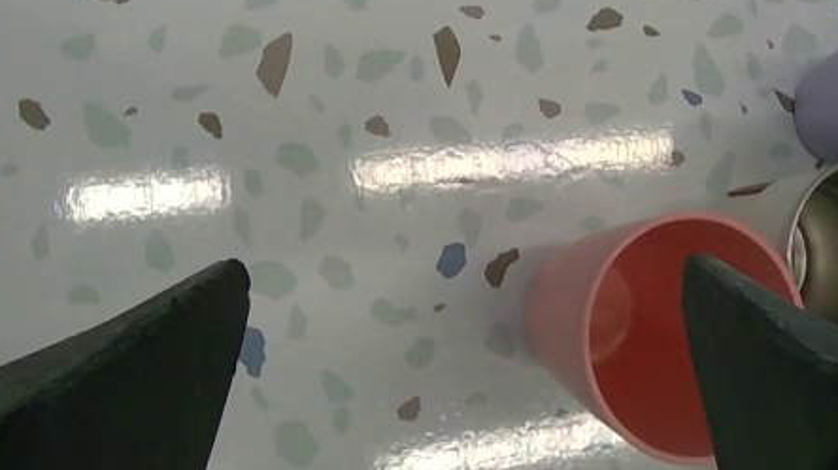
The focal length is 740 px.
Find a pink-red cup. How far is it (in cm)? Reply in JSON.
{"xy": [646, 329], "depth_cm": 31.9}
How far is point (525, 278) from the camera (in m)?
0.33
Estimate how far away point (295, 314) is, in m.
0.30
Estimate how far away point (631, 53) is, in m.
0.35
